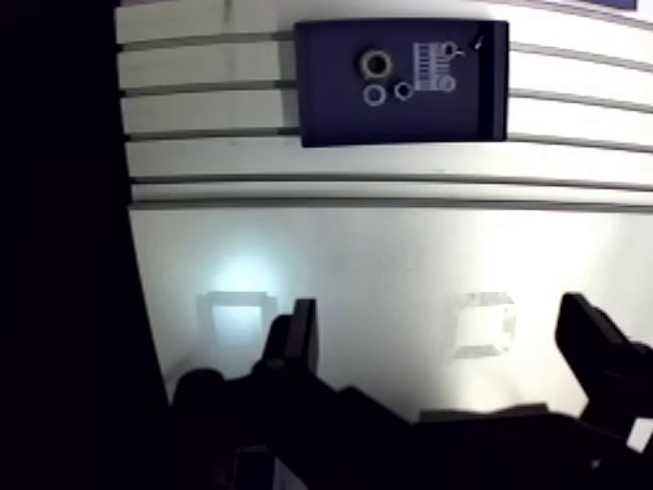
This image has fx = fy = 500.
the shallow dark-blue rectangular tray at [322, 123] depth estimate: 19.7 inches
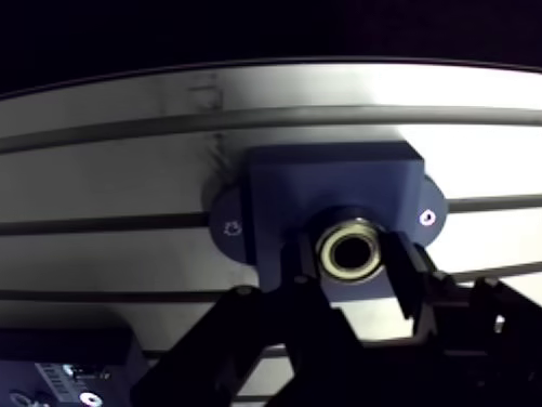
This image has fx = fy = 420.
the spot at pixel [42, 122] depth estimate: 7.1 inches
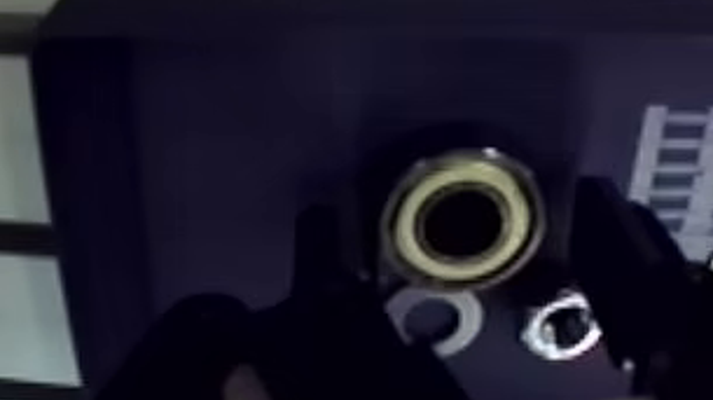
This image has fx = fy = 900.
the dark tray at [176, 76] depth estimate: 6.7 inches
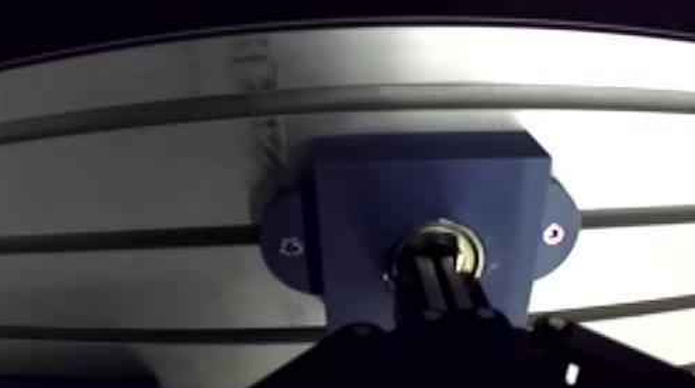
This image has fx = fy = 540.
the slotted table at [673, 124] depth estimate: 7.2 inches
